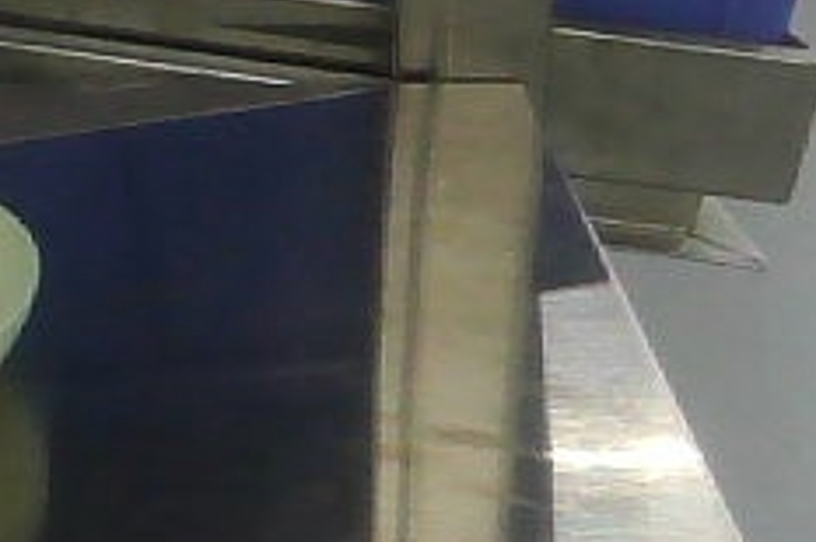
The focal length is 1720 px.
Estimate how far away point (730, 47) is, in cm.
79.4
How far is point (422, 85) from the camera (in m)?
0.740
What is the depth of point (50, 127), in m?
0.810
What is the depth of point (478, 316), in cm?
76.5
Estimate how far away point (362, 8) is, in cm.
78.5
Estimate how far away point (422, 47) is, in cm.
73.4
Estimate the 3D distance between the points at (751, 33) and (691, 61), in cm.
4.5
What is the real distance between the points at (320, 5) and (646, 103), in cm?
15.4
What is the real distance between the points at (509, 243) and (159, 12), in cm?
18.9
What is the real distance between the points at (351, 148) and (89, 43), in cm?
13.8
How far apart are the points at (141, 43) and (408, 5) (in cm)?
12.6
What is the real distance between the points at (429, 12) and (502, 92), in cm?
4.6
